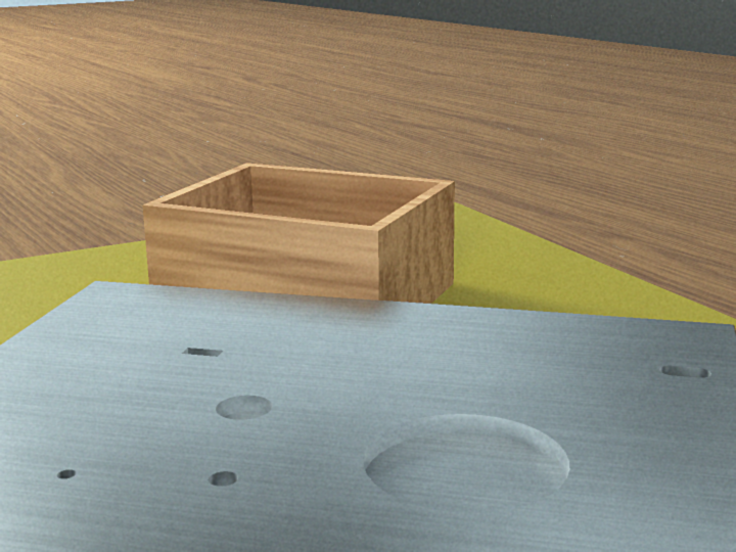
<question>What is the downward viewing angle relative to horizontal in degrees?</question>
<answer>18</answer>
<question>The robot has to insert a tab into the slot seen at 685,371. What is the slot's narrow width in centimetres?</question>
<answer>0.7</answer>
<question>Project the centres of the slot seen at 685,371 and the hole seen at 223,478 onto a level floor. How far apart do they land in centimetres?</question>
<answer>12.5</answer>
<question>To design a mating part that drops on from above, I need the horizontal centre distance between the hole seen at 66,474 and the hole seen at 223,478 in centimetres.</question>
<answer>3.4</answer>
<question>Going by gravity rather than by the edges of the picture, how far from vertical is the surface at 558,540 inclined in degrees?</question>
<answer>90</answer>
